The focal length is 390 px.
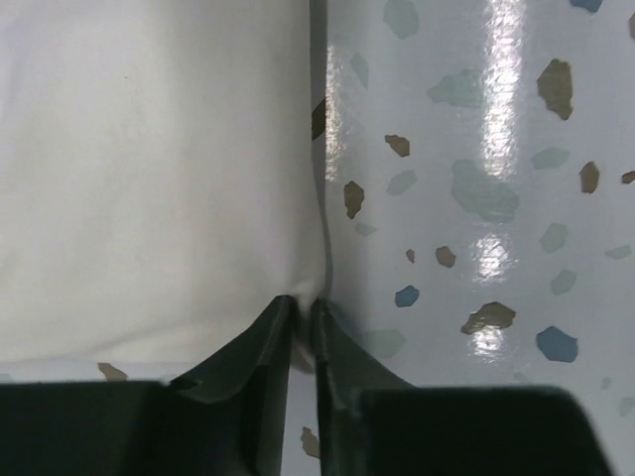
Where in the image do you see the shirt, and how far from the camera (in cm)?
[150,178], 14.8 cm

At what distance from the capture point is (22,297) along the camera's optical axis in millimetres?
164

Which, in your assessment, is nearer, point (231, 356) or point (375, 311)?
point (231, 356)

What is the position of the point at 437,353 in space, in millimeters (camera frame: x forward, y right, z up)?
(147, 43, -43)

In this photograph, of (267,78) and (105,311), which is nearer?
(267,78)

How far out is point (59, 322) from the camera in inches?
6.48

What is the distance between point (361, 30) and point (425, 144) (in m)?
0.045

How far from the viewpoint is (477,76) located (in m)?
0.129

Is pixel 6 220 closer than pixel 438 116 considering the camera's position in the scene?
No

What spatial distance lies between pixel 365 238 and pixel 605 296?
0.086 m

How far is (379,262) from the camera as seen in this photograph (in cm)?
14.5

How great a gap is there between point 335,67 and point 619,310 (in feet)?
0.431

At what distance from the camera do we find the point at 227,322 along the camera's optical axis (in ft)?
0.516

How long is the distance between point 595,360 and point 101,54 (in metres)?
0.212

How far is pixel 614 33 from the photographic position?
121mm

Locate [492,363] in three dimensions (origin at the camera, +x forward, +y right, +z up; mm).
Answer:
(145, 63, -46)

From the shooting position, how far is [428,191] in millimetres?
138

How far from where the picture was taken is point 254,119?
0.137 m
